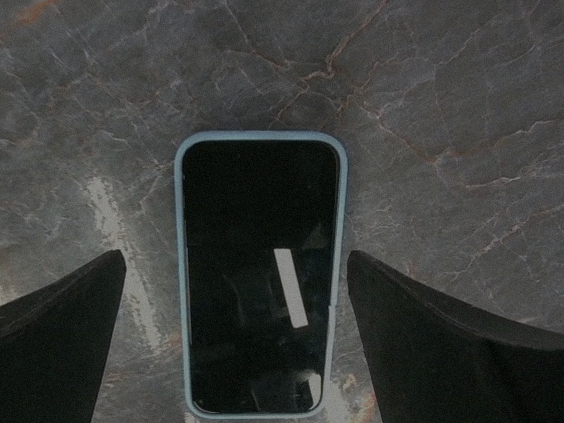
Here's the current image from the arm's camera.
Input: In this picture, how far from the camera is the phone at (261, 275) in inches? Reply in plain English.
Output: In camera coordinates, the phone at (261, 275) has a depth of 7.3 in.
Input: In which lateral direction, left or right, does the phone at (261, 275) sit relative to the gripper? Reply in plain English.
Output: In this image, the phone at (261, 275) sits on the gripper's right.
